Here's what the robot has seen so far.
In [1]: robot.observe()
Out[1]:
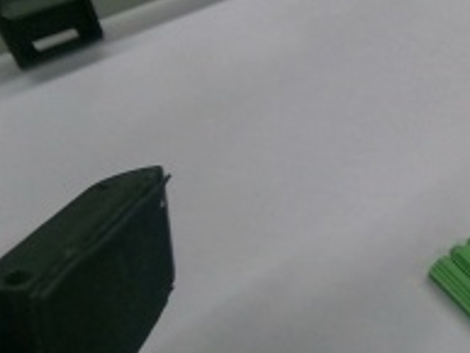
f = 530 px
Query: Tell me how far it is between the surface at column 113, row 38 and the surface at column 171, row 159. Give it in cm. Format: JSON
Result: {"estimate_cm": 5.6}
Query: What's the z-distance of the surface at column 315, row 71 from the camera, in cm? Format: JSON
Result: {"estimate_cm": 17.9}
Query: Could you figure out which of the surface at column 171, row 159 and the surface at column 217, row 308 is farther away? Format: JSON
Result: {"estimate": "surface at column 171, row 159"}
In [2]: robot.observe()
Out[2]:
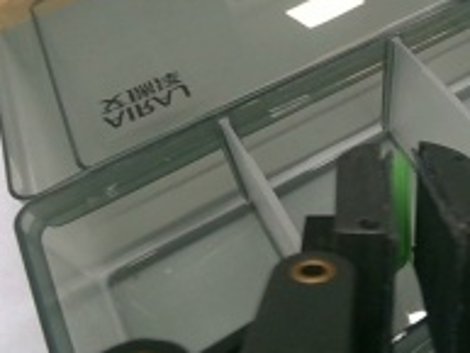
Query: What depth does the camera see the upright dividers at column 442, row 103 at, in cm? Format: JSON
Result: {"estimate_cm": 12.1}
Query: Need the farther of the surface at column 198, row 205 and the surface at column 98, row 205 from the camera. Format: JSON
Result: {"estimate": "surface at column 198, row 205"}
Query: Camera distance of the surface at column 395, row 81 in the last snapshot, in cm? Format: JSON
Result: {"estimate_cm": 13.8}
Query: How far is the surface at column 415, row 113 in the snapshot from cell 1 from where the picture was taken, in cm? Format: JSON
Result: {"estimate_cm": 16.8}
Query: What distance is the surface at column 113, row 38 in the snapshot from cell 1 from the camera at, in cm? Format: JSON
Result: {"estimate_cm": 18.8}
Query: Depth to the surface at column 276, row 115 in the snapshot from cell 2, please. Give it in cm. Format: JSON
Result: {"estimate_cm": 13.6}
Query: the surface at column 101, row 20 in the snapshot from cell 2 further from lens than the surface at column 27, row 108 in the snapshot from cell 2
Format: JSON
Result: {"estimate": true}
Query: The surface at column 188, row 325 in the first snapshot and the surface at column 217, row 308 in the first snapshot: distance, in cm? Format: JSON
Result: {"estimate_cm": 0.8}
